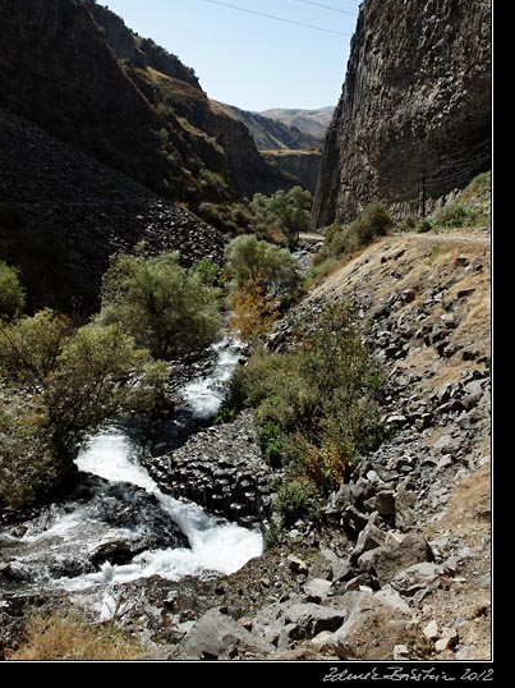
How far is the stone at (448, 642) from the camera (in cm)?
451.2
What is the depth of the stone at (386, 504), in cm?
788.5
